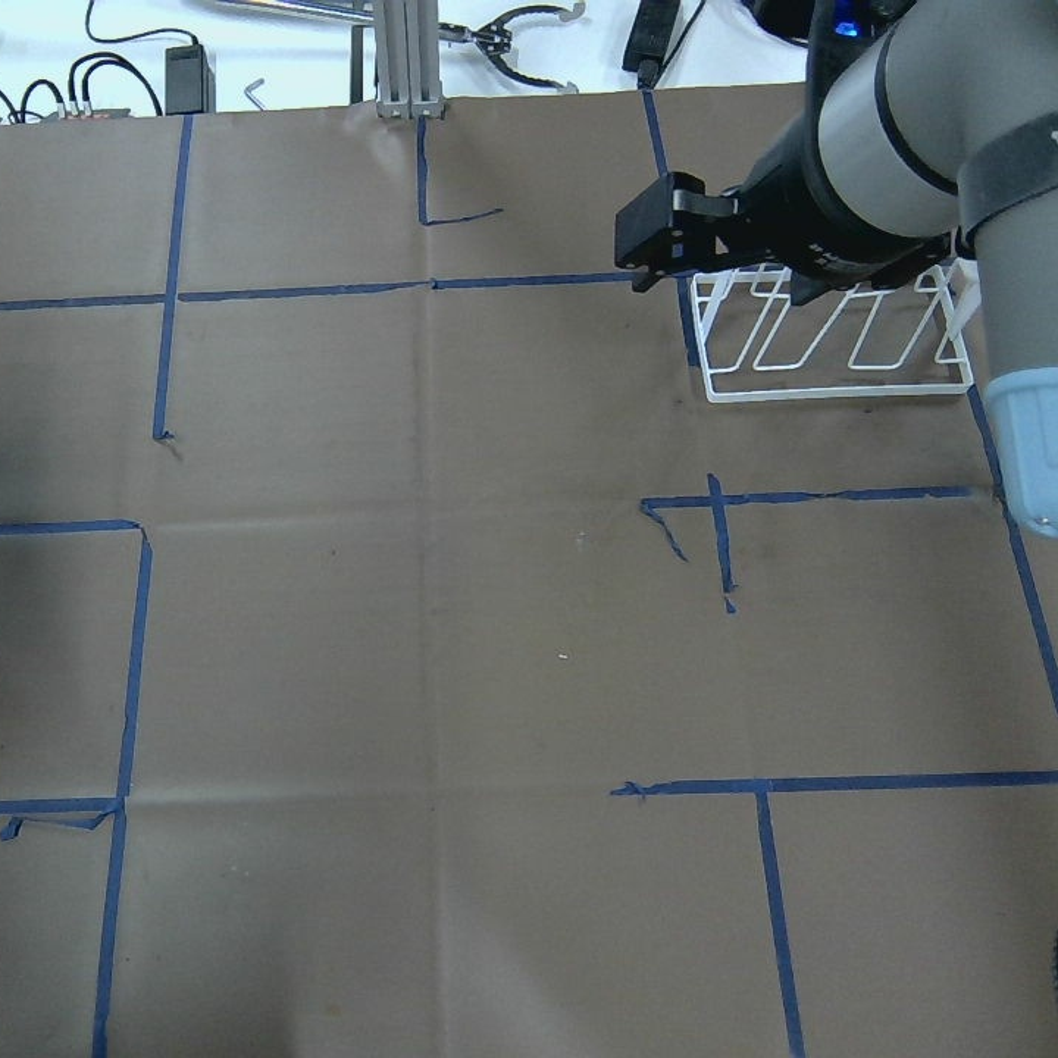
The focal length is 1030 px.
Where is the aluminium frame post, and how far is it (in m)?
(407, 31), 0.970 m
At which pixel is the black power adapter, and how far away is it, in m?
(191, 87), 1.195 m
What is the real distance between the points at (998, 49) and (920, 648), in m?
0.613
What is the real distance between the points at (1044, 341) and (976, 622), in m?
0.616
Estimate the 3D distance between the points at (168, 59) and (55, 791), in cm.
86.7
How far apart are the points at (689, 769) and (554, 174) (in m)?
0.598
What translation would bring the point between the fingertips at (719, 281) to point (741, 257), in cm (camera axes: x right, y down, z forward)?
-1.6, 0.9, -8.6
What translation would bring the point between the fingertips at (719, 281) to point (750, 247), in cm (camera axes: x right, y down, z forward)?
-1.2, 0.5, -8.8
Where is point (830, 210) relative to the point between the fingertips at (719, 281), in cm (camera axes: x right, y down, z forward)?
-0.5, 1.1, -16.2
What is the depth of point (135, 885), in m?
0.770
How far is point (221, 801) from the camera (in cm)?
79.7
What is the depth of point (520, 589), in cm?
85.2
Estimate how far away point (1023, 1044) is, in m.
0.697
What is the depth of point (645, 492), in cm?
88.1
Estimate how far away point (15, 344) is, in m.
0.984
